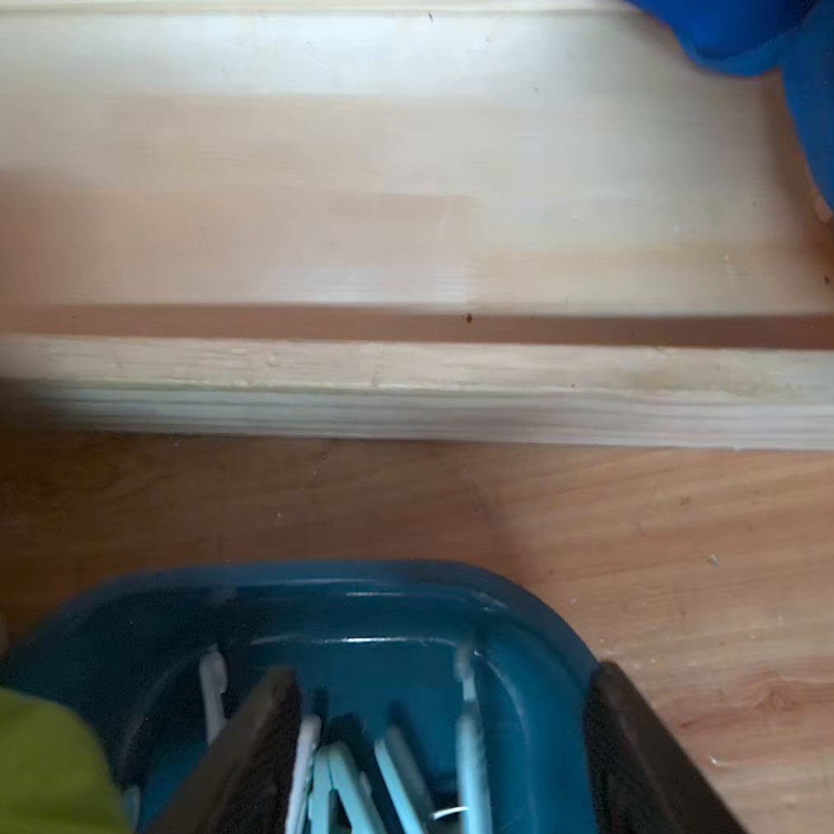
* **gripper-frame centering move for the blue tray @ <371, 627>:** left: 26 mm, down: 64 mm
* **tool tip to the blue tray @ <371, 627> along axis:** 68 mm
